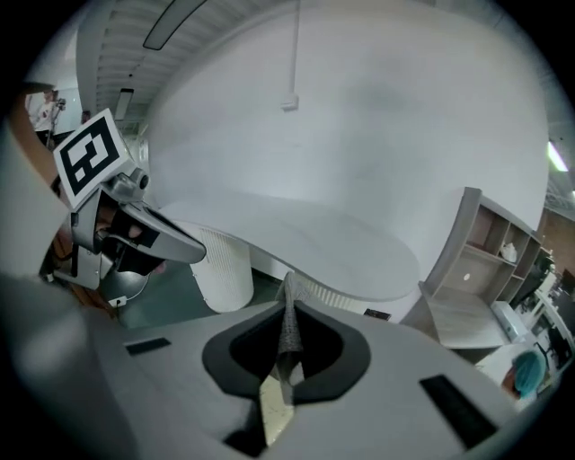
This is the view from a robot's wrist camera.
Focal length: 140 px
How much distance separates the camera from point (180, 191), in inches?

55.8 inches

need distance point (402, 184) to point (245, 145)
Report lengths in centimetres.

99.3 centimetres

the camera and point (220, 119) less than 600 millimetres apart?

no

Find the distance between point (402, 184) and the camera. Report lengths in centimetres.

54.4 centimetres

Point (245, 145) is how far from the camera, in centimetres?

82.9 centimetres

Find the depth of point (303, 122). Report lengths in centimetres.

63.6 centimetres

